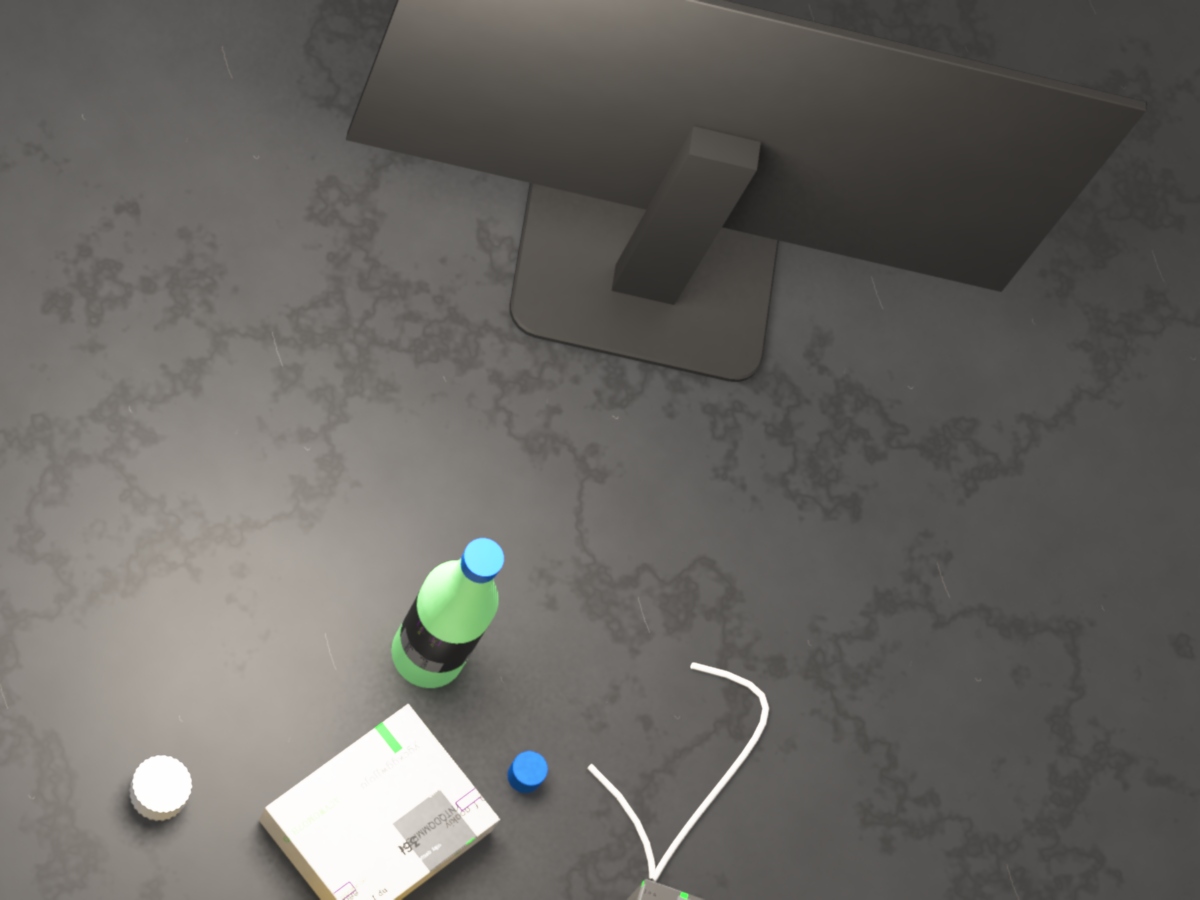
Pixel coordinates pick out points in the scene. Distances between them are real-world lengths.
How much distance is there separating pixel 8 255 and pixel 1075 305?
3.023 ft

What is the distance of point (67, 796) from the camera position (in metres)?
3.03

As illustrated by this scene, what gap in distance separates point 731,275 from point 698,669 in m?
0.35

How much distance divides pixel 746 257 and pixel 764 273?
0.02 meters

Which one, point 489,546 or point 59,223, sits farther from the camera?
point 59,223

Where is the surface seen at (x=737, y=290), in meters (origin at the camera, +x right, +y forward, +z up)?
(0.117, 3.313, 0.136)

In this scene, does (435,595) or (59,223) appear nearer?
(435,595)

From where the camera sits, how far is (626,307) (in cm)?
328.3

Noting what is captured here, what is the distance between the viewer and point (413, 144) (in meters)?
3.15

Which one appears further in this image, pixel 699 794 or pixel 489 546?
pixel 699 794

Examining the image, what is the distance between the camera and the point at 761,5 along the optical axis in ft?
11.26

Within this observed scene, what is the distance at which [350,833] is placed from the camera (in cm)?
303.6

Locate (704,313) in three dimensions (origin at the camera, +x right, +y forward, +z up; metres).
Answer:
(0.088, 3.298, 0.115)

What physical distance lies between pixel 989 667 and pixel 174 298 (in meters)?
0.74

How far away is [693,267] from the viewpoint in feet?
10.57

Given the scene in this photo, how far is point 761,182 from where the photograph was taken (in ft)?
10.25

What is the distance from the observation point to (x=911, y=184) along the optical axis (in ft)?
10.14
